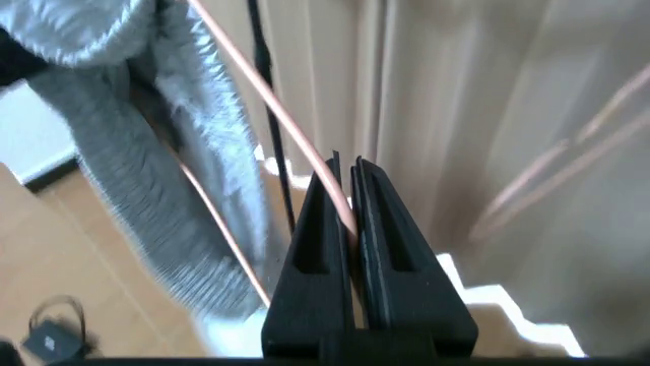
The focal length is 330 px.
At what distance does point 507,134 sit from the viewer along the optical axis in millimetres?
674

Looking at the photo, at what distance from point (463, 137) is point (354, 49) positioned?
0.312m

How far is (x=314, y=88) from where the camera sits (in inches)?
35.40

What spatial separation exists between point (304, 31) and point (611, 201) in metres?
0.748

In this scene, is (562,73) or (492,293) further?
(492,293)

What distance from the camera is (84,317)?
1.146 m

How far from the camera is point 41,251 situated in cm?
133.0

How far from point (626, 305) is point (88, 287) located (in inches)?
65.55

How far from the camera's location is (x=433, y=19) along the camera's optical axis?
0.598m

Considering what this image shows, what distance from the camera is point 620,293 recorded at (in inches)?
30.62

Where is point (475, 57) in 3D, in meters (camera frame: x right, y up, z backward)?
(0.276, 0.233, -0.595)

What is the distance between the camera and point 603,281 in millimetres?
778

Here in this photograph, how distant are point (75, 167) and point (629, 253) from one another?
2114 millimetres

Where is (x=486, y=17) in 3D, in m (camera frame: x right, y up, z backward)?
(0.270, 0.278, -0.540)

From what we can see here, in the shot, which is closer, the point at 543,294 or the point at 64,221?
the point at 543,294

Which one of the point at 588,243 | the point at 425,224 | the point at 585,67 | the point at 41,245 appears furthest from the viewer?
the point at 41,245

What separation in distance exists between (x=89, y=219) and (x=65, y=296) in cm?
34.2

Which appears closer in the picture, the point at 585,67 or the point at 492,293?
the point at 585,67

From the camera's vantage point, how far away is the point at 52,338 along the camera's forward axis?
1.067m

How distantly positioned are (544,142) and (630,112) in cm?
13.9

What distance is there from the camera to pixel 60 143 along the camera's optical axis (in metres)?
1.532

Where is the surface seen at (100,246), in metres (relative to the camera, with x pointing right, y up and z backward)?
(-0.907, -0.246, -1.322)

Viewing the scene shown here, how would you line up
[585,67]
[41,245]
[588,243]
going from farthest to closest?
[41,245]
[588,243]
[585,67]
